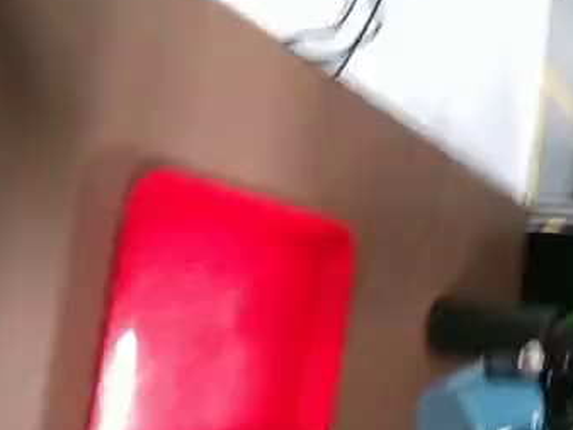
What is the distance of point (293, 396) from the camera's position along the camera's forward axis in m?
0.76

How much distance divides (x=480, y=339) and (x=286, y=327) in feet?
1.24

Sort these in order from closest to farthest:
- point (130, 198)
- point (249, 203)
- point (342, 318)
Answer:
1. point (130, 198)
2. point (249, 203)
3. point (342, 318)

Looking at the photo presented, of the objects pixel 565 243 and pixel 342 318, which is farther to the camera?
pixel 565 243

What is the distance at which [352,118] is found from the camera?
829 mm

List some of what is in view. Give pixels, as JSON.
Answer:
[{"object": "blue cup", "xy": [483, 420]}]

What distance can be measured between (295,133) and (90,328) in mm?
313

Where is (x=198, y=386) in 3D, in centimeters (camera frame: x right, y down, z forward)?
(-8.4, 16.6, 64.2)

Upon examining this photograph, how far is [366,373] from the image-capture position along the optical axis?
0.88 m

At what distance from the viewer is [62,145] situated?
1.731 ft

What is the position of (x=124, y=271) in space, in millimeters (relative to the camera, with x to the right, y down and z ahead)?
(-131, 47, 564)

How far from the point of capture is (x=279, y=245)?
726mm

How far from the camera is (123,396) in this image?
0.57m

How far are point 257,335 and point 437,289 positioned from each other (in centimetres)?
43.5

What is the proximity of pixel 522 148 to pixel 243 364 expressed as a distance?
0.89 metres

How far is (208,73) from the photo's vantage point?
64.1 cm

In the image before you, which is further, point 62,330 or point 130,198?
point 130,198

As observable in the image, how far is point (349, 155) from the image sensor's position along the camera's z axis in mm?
829
